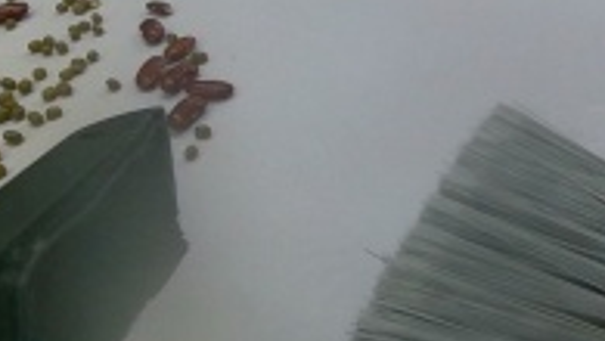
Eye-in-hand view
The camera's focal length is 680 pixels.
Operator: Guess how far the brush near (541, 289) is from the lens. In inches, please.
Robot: 6.3 in.
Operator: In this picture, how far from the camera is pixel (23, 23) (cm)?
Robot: 28.6 cm.
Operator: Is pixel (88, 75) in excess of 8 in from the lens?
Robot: Yep.
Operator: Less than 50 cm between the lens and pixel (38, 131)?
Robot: Yep.
